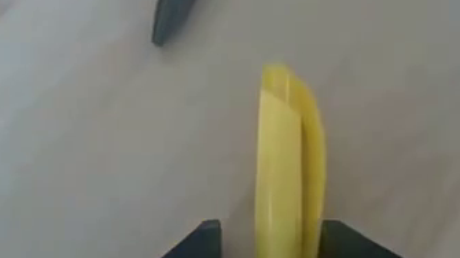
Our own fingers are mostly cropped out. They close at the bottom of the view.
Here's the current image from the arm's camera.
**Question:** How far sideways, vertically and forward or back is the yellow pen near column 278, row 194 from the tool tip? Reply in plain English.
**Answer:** I can touch the yellow pen near column 278, row 194 with my fingertips by moving 0.1 centimeters to the right, 1.7 centimeters up and 0.4 centimeters back.

